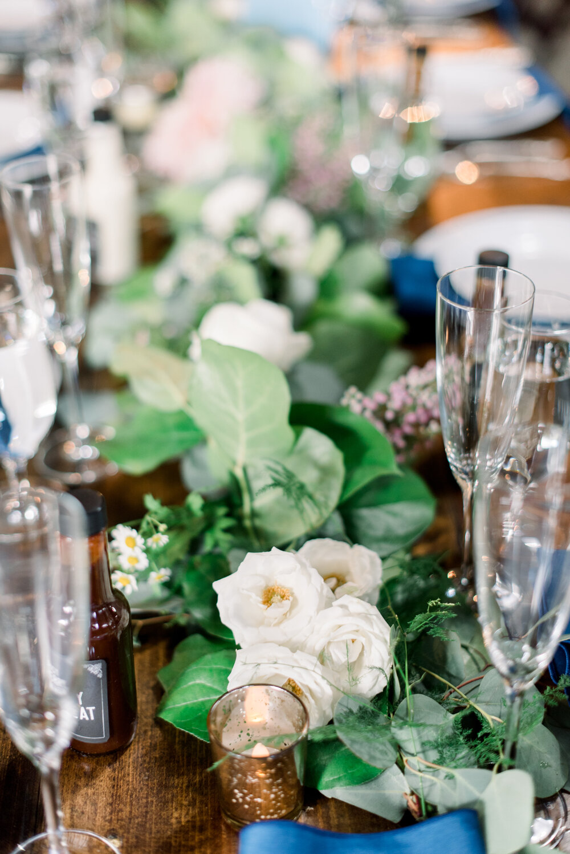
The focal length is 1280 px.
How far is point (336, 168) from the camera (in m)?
1.247
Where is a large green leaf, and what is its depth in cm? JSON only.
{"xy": [240, 403], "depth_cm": 76.9}
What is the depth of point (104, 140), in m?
1.139
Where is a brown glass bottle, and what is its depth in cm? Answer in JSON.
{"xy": [104, 648], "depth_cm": 68.3}
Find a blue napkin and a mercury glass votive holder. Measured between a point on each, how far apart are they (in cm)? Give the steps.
Blue napkin: pixel (414, 284), depth ~ 111.9 cm
Mercury glass votive holder: pixel (259, 753), depth ~ 65.0 cm
Offset across the image ~ 31.8 cm
Depth offset = 111.9 - 65.0 = 46.9 cm
Distance = sqrt(offset across the image**2 + depth offset**2) = sqrt(31.8**2 + 46.9**2) = 56.7 cm
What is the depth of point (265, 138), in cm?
124.7
